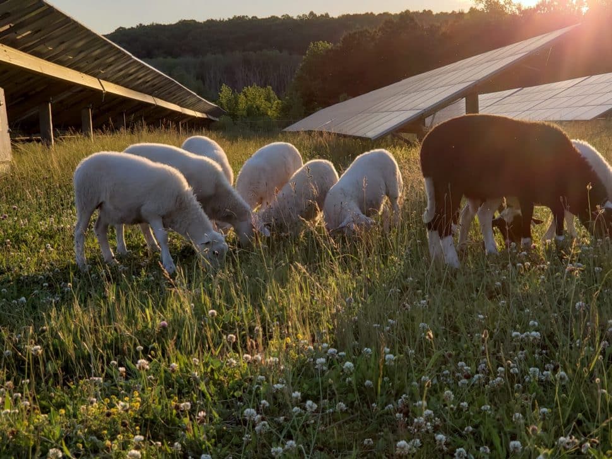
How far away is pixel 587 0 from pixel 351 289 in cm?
8293

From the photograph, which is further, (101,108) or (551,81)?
(551,81)

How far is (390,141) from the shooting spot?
1762cm

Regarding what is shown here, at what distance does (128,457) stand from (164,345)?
1.32 metres

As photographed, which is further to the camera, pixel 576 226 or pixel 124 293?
pixel 576 226

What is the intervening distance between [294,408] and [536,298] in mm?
1835

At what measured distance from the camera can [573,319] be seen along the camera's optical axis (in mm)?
3119

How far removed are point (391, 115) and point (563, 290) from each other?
10.5 metres

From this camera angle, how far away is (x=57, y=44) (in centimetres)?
1325

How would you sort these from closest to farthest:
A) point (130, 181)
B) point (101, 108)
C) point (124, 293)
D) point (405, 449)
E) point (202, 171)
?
point (405, 449)
point (124, 293)
point (130, 181)
point (202, 171)
point (101, 108)

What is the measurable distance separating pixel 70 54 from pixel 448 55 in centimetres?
3514

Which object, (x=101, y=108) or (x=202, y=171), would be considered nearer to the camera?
(x=202, y=171)

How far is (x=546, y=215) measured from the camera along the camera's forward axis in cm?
702

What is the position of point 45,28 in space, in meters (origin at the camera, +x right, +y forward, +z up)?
(-5.39, 11.96, 4.18)

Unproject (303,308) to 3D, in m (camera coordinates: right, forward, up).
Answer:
(-0.02, 3.94, -0.54)

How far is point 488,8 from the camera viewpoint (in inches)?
2303

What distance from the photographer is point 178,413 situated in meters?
2.68

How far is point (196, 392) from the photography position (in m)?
2.78

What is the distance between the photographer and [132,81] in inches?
829

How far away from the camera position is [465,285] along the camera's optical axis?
4.31m

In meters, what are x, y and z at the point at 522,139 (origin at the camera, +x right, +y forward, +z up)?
(1.88, 5.03, 0.79)

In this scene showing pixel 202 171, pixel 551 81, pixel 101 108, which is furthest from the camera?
pixel 551 81

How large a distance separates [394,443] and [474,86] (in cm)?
1095
